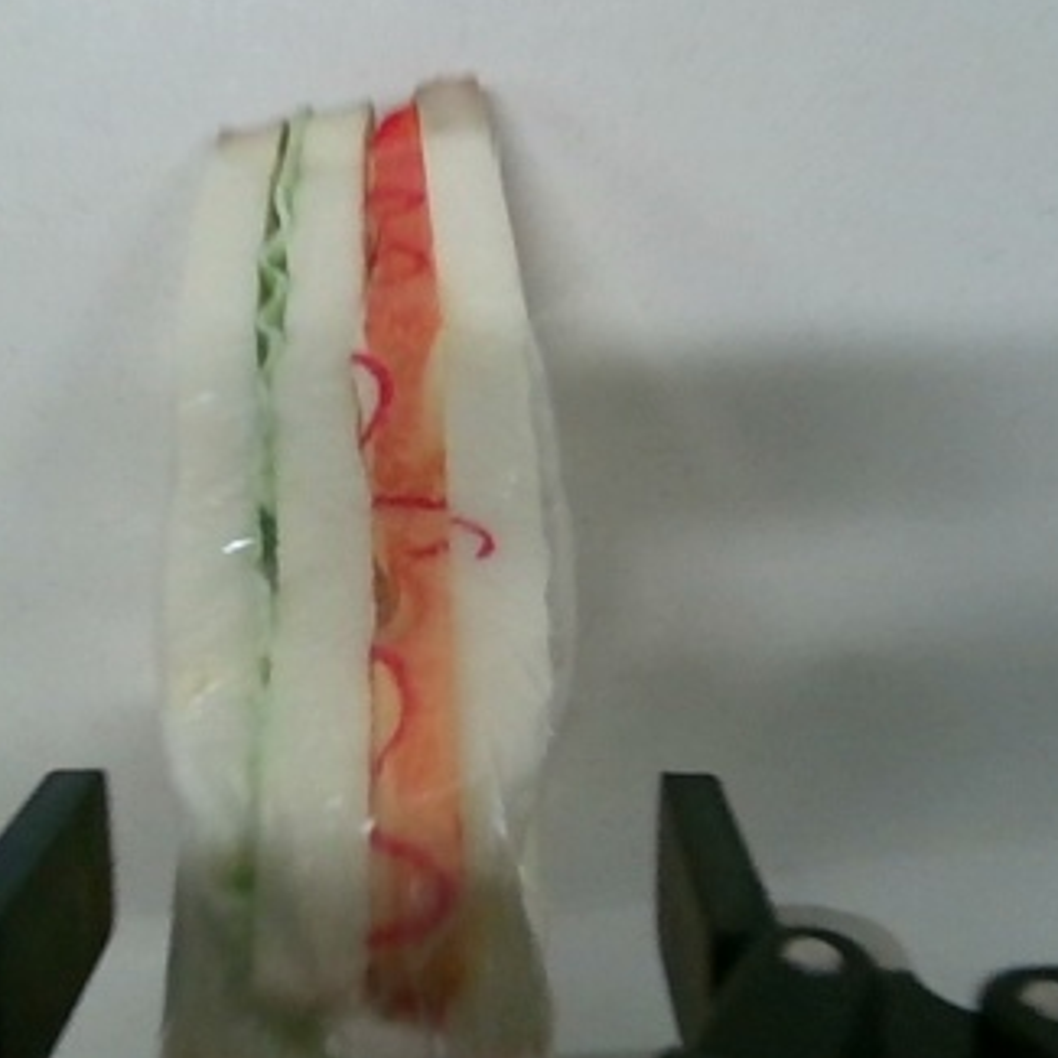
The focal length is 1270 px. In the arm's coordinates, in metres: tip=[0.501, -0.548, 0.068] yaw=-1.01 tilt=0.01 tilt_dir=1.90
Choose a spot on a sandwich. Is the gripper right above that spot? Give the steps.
Sandwich: pixel (369, 629)
Spot straight below the gripper: (390, 818)
Error right in the image ≈ -0.002 m
Error up in the image ≈ 0.029 m
Image right, in the arm's axes = (cos(yaw), sin(yaw)) = (cos(-1.01), sin(-1.01)) = (0.532, -0.847)
Image up, in the arm's axes = (-sin(yaw), cos(yaw)) = (0.847, 0.532)
Move = error right * image right + error up * image up = -0.002 * (0.532, -0.847) + 0.029 * (0.847, 0.532) = (0.023, 0.017) m
New position = tip + move = (0.501, -0.548) + (0.023, 0.017) = (0.524, -0.531) m
Length of the move = sqrt(0.023^2 + 0.017^2) = 0.029 m
Lined up (within 0.02 m)? 0.029 >= 0.02, so no
